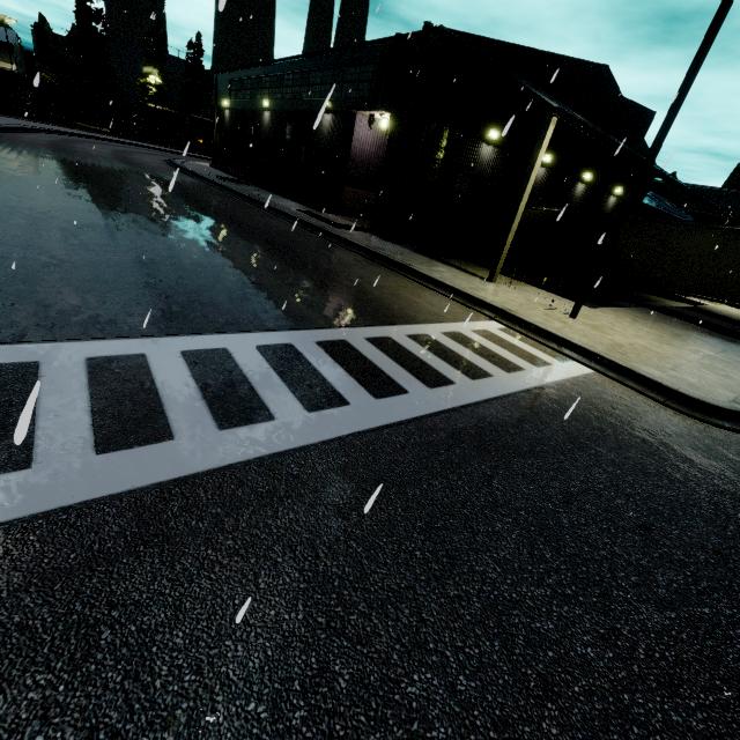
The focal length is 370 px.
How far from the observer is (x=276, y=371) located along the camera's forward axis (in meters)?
5.23

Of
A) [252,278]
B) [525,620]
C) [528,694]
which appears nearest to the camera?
[528,694]

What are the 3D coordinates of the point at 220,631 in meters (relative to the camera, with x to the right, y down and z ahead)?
(-0.93, 1.63, 2.30)

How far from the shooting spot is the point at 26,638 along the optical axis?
2.07 m

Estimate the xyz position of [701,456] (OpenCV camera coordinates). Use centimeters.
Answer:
(516, 134, 576)

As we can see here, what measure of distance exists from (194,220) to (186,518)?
43.5 ft

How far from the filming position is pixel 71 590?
91.4 inches

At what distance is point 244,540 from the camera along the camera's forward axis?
287cm

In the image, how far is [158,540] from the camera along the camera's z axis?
8.94 ft

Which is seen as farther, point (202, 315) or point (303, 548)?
point (202, 315)

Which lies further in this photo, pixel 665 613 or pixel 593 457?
pixel 593 457

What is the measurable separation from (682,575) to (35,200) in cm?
1626

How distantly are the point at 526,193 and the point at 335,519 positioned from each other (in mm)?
12812

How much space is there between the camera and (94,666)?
203 centimetres

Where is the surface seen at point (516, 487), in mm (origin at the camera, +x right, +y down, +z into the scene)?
(1634, 1311, 4133)

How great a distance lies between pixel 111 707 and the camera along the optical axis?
190 cm

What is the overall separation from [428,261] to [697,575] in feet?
42.2

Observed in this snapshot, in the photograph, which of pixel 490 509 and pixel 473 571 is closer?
pixel 473 571

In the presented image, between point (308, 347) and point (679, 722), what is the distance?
550cm

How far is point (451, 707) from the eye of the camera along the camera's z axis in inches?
87.3

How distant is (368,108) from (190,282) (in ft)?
47.8

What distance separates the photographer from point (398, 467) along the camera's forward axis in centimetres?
400

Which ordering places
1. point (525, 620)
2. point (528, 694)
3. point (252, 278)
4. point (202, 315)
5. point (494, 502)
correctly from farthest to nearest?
point (252, 278), point (202, 315), point (494, 502), point (525, 620), point (528, 694)
